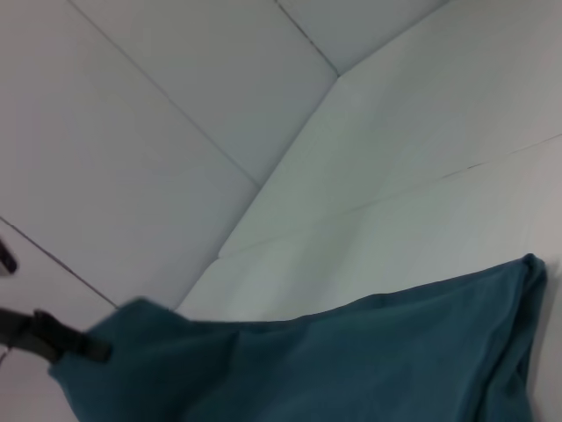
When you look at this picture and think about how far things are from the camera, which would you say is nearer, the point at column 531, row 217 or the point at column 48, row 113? point at column 531, row 217
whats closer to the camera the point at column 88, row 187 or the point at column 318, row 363 point at column 318, row 363
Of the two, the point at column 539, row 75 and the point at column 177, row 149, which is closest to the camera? point at column 539, row 75
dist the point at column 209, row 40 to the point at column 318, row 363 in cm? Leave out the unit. 85.9
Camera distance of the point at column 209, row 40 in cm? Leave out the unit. 115.2
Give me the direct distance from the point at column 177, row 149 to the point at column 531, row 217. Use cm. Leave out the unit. 77.7
